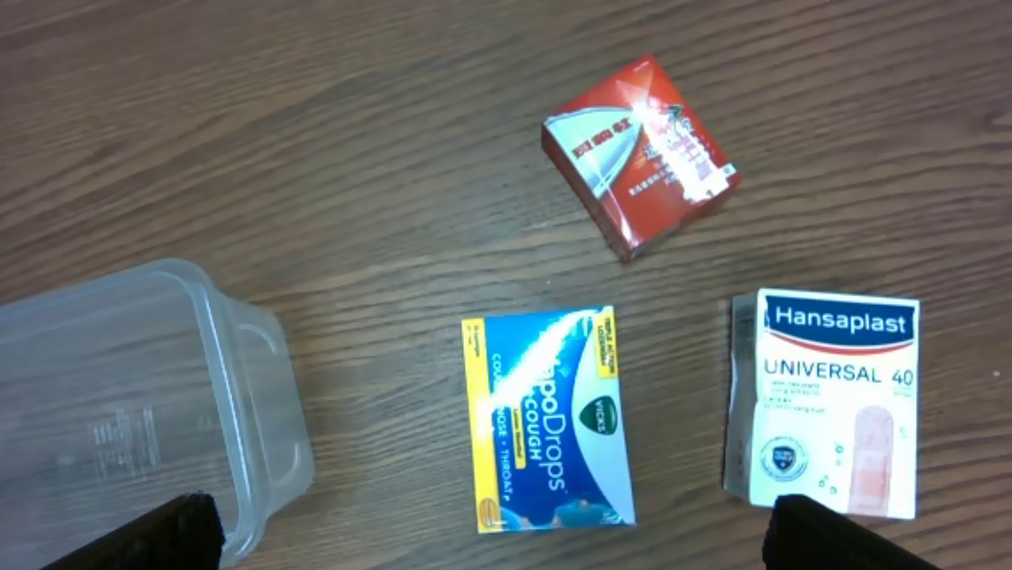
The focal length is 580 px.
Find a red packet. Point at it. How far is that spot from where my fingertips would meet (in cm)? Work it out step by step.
Where the fingertips would meet: pixel (483, 527), depth ≈ 9.5 cm
Red packet: pixel (641, 154), depth ≈ 30.8 cm
Ahead = object depth - fingertip depth = 30.8 - 9.5 = 21.3 cm
Right of the fingertips ≈ 8.4 cm
Down from the fingertips ≈ -12.2 cm
Total distance = √(ahead² + right² + down²) = √(21.3² + 8.4² + (-12.2)²) = 25.9 cm
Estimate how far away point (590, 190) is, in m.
0.309
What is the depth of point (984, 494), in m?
0.304
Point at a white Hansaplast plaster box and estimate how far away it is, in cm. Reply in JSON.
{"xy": [821, 404], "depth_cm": 27.7}
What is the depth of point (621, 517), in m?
0.292
